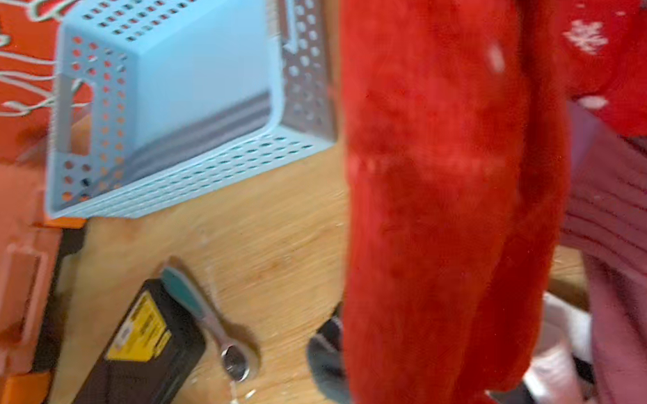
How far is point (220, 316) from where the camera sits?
1.503 ft

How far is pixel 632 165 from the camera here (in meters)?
0.23

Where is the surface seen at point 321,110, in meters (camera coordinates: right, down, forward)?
(0.002, -0.071, 0.386)

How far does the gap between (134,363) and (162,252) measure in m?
0.10

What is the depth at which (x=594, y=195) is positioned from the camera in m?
0.23

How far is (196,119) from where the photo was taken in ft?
1.69

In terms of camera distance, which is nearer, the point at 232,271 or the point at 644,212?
the point at 644,212

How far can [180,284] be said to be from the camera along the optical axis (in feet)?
1.58

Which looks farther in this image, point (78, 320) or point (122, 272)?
point (78, 320)

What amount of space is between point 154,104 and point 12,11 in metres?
0.16

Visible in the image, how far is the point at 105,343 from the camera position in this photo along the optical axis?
0.56 meters

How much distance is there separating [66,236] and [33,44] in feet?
0.67

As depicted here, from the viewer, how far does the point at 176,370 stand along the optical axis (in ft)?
1.49

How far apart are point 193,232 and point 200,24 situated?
213mm

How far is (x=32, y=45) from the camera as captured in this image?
1.925 ft

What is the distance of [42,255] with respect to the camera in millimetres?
584

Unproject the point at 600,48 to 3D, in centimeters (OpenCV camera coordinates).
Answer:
(15.8, -8.2, 24.0)

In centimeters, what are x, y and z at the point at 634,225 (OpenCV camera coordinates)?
(16.6, 1.2, 22.5)

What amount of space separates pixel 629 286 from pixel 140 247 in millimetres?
475

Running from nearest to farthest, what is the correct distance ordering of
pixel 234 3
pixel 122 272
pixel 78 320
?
pixel 234 3
pixel 122 272
pixel 78 320

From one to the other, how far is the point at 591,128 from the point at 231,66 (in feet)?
1.20

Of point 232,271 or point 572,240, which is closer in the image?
point 572,240

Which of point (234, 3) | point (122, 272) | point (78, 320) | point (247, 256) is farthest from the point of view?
point (78, 320)
